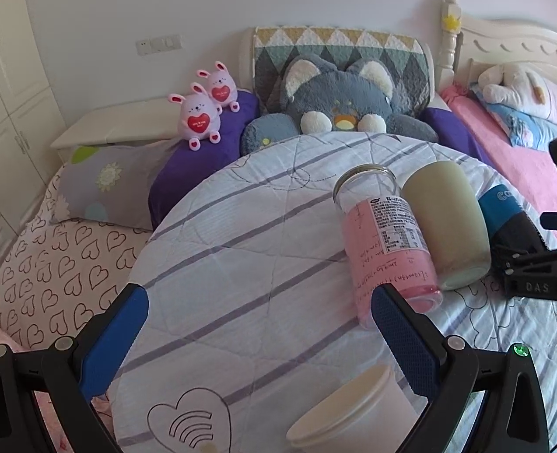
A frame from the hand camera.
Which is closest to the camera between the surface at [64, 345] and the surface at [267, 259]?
That would be the surface at [64, 345].
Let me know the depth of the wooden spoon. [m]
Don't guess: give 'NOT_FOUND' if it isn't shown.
NOT_FOUND
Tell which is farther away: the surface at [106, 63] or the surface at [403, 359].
The surface at [106, 63] is the farther one.
